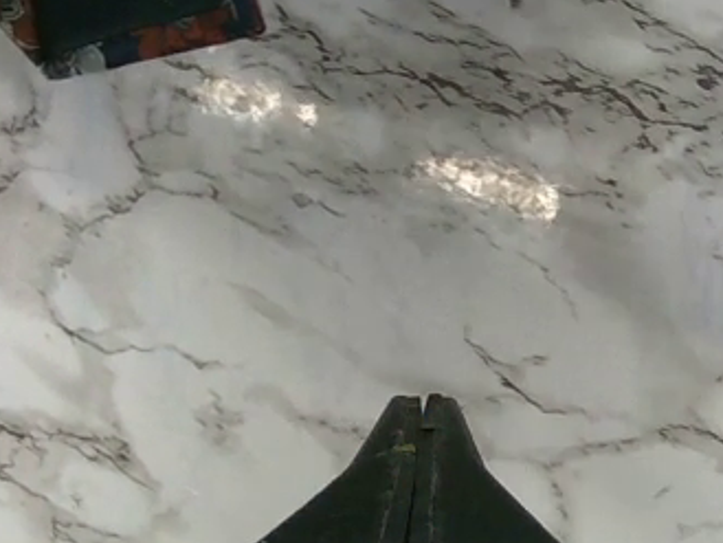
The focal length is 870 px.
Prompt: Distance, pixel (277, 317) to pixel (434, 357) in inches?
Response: approx. 1.7 inches

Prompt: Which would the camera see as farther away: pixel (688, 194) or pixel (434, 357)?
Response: pixel (434, 357)

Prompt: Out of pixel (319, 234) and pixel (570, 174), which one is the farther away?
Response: pixel (319, 234)

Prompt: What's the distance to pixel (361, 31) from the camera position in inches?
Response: approx. 7.4 inches

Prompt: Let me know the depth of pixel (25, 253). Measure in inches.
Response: approx. 10.0 inches

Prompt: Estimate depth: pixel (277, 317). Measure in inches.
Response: approx. 8.8 inches

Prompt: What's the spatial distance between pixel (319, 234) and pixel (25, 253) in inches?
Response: approx. 3.8 inches

